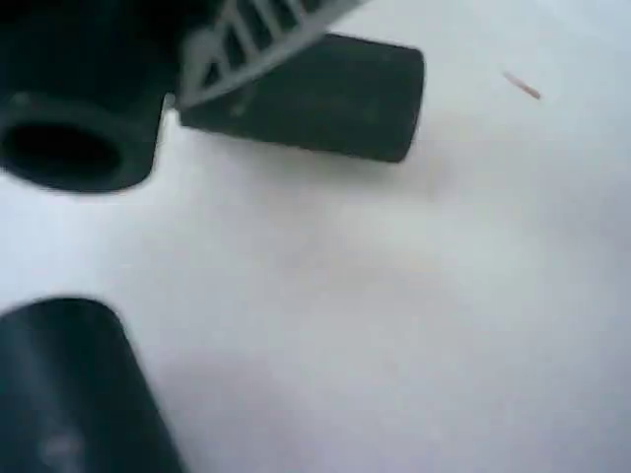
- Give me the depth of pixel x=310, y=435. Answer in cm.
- 4.4cm
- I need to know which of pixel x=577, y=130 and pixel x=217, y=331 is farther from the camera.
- pixel x=577, y=130
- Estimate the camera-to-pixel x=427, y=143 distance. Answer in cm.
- 6.9cm
